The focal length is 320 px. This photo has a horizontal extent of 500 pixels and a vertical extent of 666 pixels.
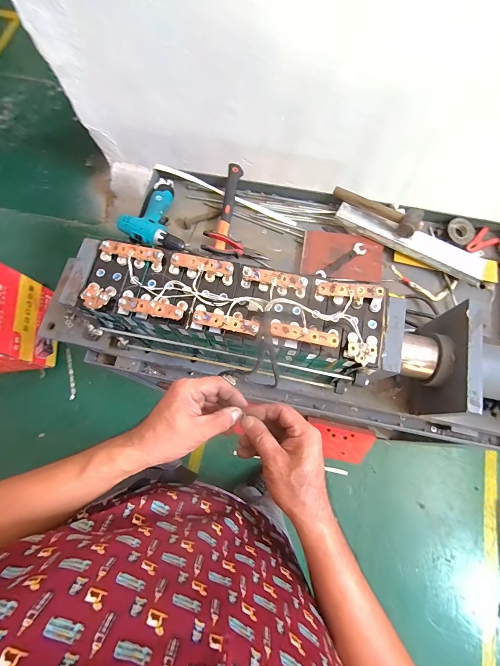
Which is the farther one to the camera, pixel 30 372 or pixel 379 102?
pixel 30 372

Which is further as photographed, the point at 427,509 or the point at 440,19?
the point at 427,509

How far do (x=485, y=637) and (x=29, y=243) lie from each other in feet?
9.189

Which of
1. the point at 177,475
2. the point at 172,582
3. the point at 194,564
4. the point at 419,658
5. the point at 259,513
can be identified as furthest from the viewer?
the point at 419,658

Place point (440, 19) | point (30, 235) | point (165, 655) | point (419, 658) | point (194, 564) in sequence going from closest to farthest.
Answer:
point (165, 655), point (194, 564), point (440, 19), point (419, 658), point (30, 235)

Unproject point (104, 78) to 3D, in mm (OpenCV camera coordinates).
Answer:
(-597, -1044, 1292)

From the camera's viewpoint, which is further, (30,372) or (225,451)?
(30,372)

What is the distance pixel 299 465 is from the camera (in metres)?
0.338

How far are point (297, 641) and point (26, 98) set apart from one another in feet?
9.587

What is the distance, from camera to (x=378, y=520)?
131.5 cm

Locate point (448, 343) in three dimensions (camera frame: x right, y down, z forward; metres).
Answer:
(0.359, 0.018, 0.569)

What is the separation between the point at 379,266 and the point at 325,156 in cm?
72.9

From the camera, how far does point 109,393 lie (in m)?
1.470

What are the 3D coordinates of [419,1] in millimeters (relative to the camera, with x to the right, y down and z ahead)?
(527, -1030, 979)

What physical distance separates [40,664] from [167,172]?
1.048 m

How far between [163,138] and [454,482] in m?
2.042

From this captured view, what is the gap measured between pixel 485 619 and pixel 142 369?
5.362 ft

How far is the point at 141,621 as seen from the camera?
0.199 metres

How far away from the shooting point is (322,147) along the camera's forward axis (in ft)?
4.268

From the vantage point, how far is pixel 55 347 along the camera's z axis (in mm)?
1462

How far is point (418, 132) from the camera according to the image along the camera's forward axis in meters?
1.179

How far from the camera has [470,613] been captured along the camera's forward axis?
1.232 m

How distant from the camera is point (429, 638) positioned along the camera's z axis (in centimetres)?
121.8
